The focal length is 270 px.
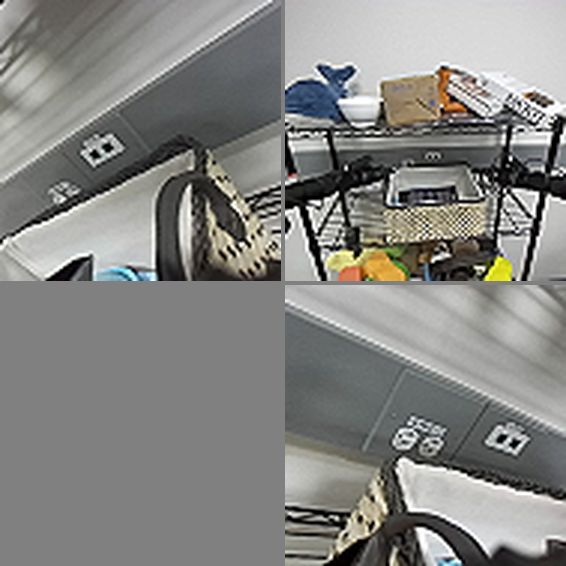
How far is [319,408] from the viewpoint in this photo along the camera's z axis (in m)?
0.278

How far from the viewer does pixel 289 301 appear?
0.829ft

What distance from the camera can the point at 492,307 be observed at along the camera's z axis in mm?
330

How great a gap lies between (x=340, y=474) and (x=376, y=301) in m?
0.240

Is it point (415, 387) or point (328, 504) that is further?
point (328, 504)

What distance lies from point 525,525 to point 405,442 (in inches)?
7.11

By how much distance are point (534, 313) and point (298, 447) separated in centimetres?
35.1

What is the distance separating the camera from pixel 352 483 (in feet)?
1.323

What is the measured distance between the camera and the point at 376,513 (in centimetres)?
20.8

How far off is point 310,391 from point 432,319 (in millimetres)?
159

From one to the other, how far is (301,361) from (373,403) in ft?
0.275

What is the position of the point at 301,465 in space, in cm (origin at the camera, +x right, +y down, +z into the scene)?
(-17.1, 5.6, 35.7)

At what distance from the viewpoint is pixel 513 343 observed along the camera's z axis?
0.368m

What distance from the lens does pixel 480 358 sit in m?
0.362

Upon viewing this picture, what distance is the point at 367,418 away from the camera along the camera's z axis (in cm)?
30.2

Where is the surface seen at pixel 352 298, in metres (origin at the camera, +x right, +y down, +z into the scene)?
(-0.075, -0.130, 0.272)

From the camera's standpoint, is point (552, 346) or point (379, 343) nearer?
point (379, 343)

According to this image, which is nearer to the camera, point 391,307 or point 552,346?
point 391,307

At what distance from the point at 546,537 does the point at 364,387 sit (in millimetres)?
308

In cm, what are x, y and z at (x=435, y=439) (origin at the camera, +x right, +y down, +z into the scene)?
(1.3, 1.8, 35.1)

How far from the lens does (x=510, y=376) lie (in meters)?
0.395
